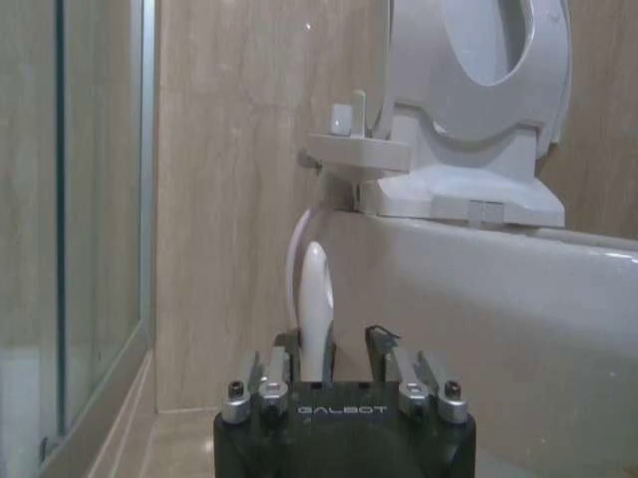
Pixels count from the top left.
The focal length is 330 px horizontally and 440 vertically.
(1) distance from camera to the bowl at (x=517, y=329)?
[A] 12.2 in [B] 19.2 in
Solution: [A]
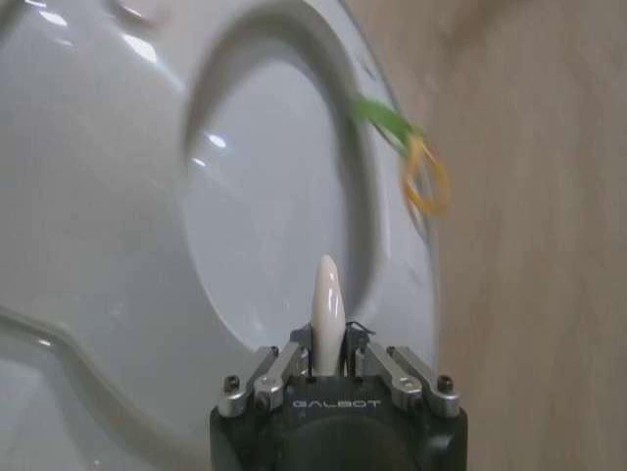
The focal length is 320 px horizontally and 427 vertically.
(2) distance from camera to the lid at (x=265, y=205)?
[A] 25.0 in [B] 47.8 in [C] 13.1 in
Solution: [C]
